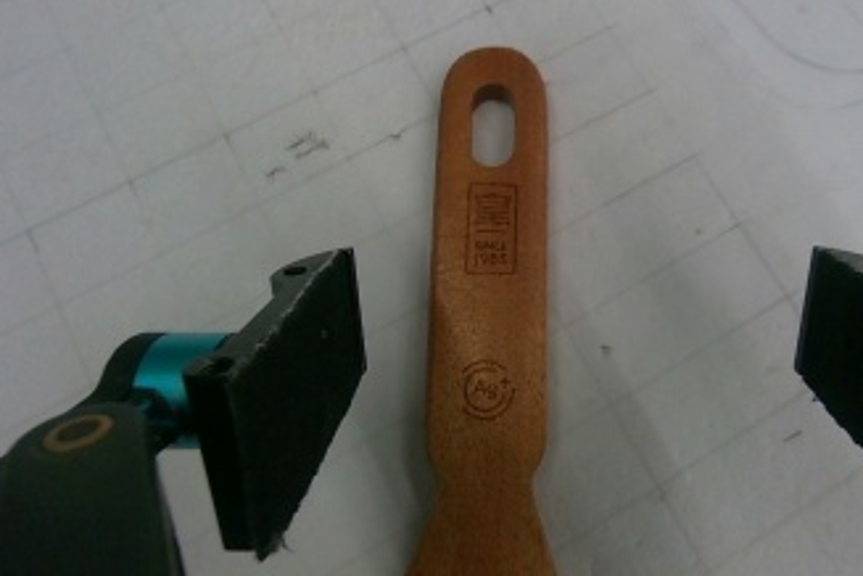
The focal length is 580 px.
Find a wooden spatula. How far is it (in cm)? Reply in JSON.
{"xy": [486, 379], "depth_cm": 11.6}
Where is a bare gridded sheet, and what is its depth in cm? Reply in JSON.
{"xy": [806, 101], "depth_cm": 14.1}
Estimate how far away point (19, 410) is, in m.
0.120
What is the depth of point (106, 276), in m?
0.126
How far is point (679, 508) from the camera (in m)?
0.120
